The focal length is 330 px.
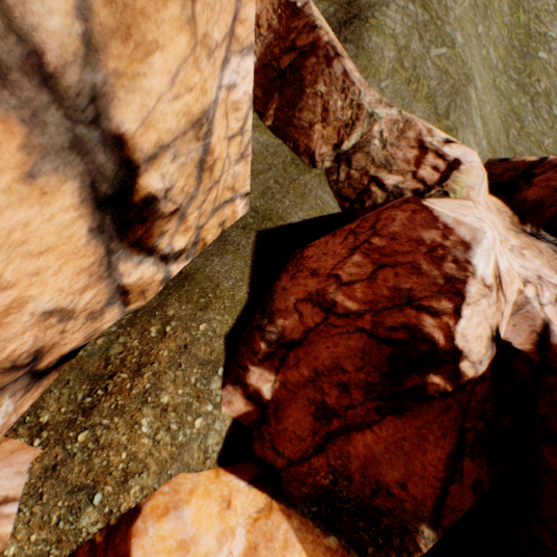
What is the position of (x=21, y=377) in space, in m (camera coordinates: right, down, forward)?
(-4.53, 1.76, 5.77)

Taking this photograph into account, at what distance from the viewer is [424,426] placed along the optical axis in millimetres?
6200

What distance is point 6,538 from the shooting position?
5.29 metres

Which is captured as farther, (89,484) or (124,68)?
(89,484)

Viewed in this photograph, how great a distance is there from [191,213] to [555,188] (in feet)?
46.9

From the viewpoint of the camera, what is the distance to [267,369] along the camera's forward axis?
743 centimetres

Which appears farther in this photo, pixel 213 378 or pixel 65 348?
pixel 213 378

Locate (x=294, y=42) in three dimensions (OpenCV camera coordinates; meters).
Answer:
(0.59, -8.69, 12.76)

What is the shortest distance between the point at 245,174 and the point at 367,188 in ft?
14.5

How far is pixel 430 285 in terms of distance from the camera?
278 inches

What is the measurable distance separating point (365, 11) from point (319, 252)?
1260cm

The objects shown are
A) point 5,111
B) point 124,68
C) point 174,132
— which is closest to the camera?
point 5,111

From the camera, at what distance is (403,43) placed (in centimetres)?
1495

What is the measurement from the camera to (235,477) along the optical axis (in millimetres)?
6739

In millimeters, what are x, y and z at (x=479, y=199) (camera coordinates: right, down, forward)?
(7360, -2874, 12340)

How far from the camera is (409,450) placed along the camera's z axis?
617 cm

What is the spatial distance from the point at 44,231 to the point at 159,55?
255 cm

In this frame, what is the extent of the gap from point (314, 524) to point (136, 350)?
5.20 m

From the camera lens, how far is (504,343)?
296 inches

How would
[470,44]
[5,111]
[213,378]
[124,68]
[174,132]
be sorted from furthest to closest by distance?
[470,44]
[213,378]
[174,132]
[124,68]
[5,111]

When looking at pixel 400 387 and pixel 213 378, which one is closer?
pixel 400 387

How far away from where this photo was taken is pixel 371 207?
36.7 ft

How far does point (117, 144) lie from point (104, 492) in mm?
5953
